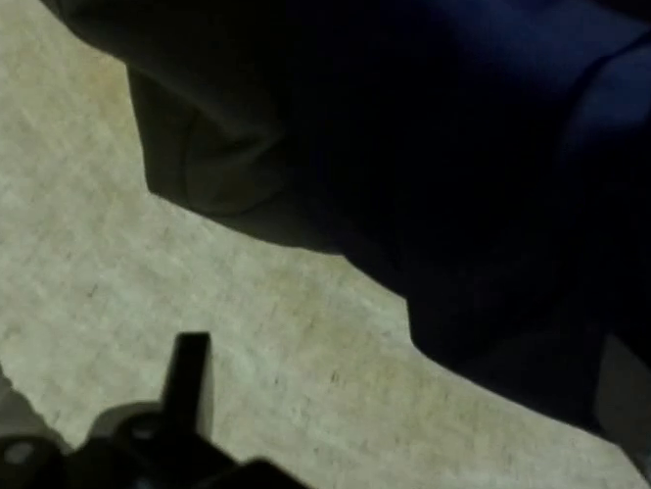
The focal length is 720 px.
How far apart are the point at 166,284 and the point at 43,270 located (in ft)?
0.14

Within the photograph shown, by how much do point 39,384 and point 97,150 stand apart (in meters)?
0.08

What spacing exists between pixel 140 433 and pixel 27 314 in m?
0.12

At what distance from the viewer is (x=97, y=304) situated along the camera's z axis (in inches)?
8.92

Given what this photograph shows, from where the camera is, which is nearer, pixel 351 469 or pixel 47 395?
pixel 47 395

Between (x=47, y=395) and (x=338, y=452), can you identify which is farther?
(x=338, y=452)

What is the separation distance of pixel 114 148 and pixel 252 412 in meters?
0.10

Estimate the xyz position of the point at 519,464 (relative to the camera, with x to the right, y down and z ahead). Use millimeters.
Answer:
(72, 82, 269)

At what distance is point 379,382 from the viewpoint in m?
0.27

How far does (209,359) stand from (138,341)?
0.10 metres

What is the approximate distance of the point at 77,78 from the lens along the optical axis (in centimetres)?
24.0

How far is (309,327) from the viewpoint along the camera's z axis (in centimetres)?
26.4

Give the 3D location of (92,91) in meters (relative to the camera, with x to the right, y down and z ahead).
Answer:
(-0.079, -0.052, 0.242)

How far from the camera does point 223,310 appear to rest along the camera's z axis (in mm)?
250

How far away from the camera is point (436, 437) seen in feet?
0.88

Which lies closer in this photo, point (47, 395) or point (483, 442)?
point (47, 395)

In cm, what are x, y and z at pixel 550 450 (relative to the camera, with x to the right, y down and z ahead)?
(8.4, 7.7, 27.1)

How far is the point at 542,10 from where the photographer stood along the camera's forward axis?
0.564 feet

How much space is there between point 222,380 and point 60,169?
8.9 centimetres

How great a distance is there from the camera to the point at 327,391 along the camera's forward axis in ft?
0.85

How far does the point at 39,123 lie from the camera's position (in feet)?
0.76
